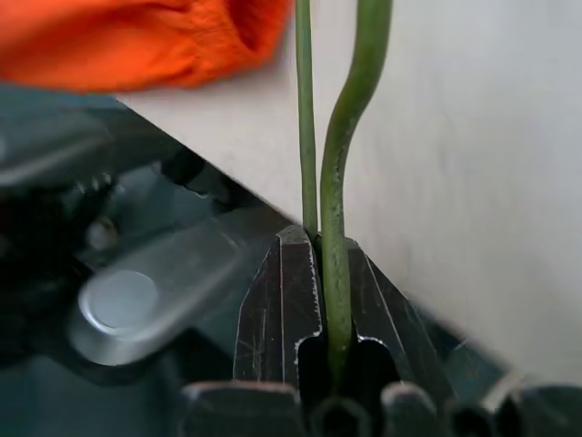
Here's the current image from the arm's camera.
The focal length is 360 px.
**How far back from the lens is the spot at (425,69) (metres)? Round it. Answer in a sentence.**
The spot at (425,69) is at a depth of 0.15 meters.

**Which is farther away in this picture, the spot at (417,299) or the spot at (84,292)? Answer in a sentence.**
Measured from the camera, the farther of the spot at (417,299) and the spot at (84,292) is the spot at (84,292).

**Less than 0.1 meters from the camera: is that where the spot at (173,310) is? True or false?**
False

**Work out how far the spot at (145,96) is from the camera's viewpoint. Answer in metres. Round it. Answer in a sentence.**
The range from the camera to the spot at (145,96) is 0.18 meters.

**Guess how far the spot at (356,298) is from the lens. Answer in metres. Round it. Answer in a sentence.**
In camera coordinates, the spot at (356,298) has a depth of 0.07 meters.

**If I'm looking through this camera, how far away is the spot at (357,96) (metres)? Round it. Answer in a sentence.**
The camera depth at the spot at (357,96) is 0.06 meters.

